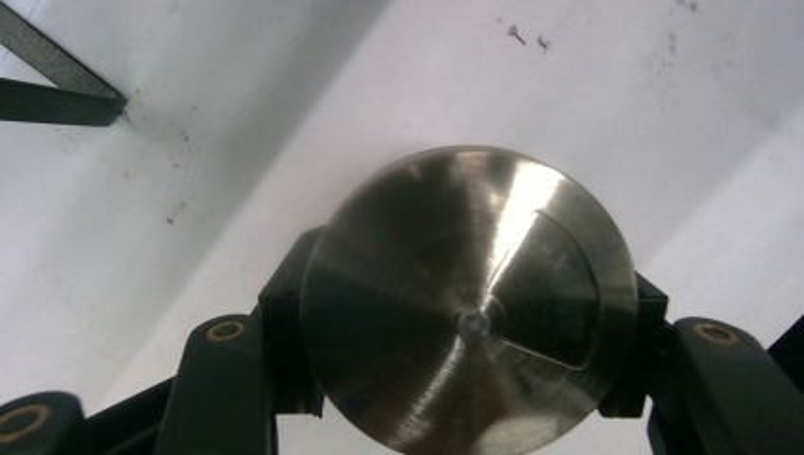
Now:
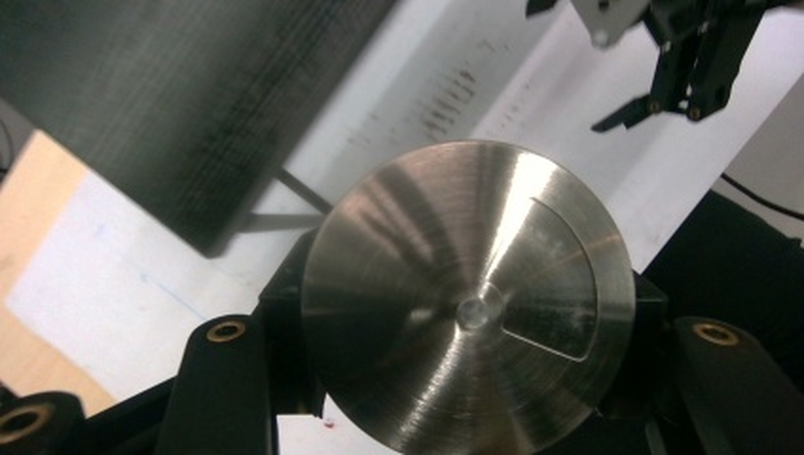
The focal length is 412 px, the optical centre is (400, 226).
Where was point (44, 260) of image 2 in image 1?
out of view
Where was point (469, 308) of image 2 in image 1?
moved
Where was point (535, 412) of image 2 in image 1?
moved
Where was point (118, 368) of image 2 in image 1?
out of view
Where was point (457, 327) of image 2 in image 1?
moved
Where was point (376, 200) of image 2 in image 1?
moved
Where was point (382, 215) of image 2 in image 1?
moved
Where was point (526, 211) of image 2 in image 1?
moved
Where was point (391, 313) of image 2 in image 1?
moved
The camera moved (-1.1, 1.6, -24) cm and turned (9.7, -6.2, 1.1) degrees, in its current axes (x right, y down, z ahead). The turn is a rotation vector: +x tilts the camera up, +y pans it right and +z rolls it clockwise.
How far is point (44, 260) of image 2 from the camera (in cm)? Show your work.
In image 1: out of view, so can't triangulate
Depth by eye ≈ 45.3 cm
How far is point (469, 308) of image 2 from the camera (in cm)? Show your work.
In image 1: it moved, so can't triangulate
Depth by eye ≈ 7.0 cm
